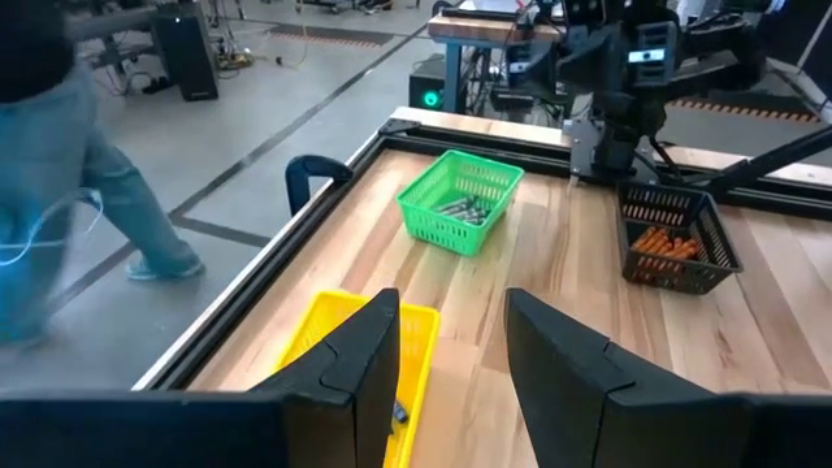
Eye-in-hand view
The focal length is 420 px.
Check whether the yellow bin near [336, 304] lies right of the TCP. no
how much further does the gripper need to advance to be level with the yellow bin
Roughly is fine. 9 in
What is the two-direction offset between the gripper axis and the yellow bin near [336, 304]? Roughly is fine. 3 in left, then 5 in down
